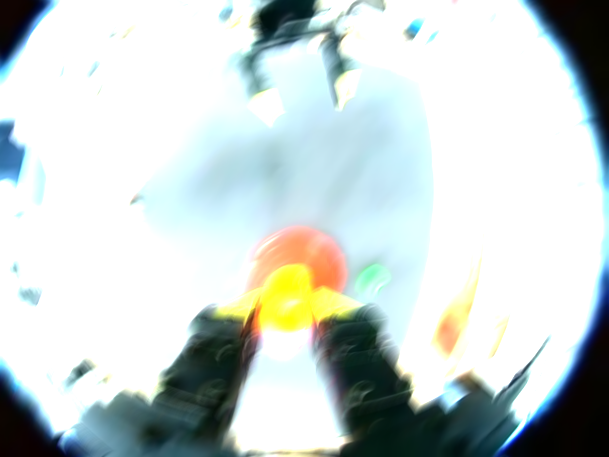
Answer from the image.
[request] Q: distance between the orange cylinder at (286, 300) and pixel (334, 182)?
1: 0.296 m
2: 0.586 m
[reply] 1
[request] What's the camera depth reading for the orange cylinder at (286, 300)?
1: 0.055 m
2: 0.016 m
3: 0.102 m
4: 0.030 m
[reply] 3
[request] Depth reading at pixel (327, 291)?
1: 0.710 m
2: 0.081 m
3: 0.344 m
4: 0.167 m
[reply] 3
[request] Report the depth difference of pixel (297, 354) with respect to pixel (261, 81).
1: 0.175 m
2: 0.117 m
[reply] 1
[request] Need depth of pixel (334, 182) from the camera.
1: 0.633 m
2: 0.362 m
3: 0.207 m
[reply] 2
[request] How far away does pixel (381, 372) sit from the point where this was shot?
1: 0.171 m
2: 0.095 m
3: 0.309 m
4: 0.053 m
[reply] 4
